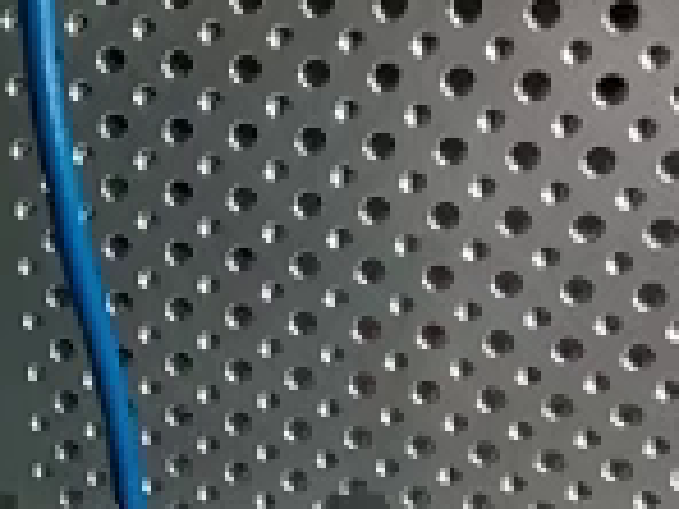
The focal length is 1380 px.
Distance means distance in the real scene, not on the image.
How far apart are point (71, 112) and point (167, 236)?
1.90 inches

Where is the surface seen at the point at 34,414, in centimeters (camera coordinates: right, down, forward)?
(-10.5, 5.5, 46.6)

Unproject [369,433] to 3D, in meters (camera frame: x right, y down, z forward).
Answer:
(0.010, 0.059, 0.454)

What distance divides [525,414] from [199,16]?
15.9 centimetres

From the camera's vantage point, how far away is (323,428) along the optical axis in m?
0.452

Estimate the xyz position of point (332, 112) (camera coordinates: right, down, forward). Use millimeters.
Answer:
(-2, -41, 407)

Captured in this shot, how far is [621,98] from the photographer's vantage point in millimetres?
398

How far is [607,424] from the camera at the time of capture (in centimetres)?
43.8

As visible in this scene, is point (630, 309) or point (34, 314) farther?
point (34, 314)

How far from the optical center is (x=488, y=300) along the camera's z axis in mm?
426

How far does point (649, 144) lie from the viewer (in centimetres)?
40.0

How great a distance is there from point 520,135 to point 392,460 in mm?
120

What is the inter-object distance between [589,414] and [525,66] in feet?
0.369

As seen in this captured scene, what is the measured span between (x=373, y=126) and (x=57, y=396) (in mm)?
145

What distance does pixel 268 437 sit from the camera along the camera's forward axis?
17.98 inches

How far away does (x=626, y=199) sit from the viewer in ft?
1.350

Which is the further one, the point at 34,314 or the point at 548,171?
the point at 34,314

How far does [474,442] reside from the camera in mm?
447

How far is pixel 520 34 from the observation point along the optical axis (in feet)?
1.285

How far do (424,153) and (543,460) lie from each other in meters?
0.112
